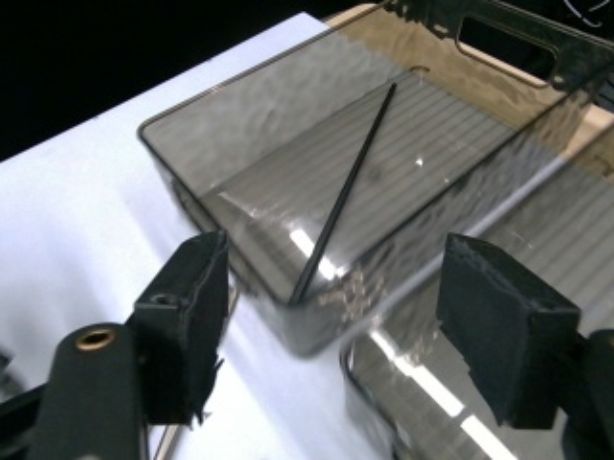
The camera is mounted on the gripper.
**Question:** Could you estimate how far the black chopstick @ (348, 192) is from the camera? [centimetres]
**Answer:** I'd say 30.2 centimetres.

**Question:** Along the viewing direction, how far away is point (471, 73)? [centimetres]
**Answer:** Roughly 34.9 centimetres from the viewpoint.

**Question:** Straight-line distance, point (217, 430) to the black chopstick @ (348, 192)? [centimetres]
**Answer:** Estimated: 17.5 centimetres.

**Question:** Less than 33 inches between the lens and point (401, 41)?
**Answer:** yes

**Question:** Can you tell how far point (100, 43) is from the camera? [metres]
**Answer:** Looks like 0.561 metres.

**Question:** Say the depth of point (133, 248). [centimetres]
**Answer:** Its depth is about 29.0 centimetres.

